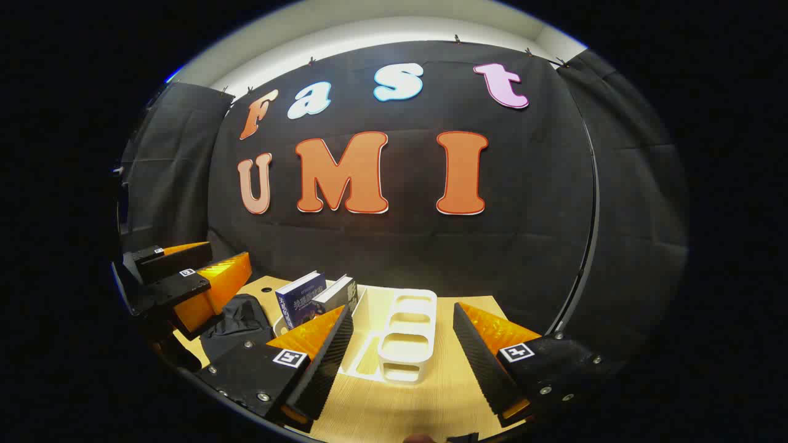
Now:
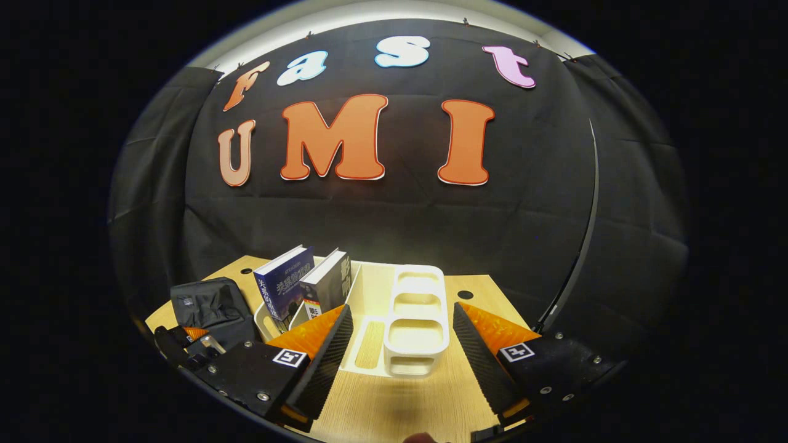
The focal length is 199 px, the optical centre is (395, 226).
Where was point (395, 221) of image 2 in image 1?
[401, 249]
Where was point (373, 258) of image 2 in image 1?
[380, 283]
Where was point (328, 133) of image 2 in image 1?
[337, 170]
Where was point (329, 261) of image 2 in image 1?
[338, 284]
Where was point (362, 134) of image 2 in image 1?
[366, 171]
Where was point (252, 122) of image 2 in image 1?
[268, 155]
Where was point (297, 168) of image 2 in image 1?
[311, 201]
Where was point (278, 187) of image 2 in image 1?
[295, 217]
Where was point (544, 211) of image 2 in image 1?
[543, 232]
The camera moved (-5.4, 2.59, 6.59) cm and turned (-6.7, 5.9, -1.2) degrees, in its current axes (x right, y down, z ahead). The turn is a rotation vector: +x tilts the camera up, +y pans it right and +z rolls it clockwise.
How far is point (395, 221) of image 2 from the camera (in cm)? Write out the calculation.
Same point in image 1: (401, 249)
Lens distortion: small
Corrected for the turn = (401, 249) rotated by (6.7, -5.9, 1.2) degrees = (380, 226)
Disparity in x = 380 - 395 = -15 px
Pixels from centre = 380 - 395 = -15 px
Depth = (focal length * move right - pixels from centre * move ahead) / disparity = (199 * (-5.4) - (-15) * 6.59) / (-15) = (-1074.6 - (-98.85)) / (-15) = -975.75 / (-15) = 65.0 cm
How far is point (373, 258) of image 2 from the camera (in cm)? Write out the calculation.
Same point in image 1: (380, 283)
Lens distortion: too large to triangulate
Depth: about 70.5 cm
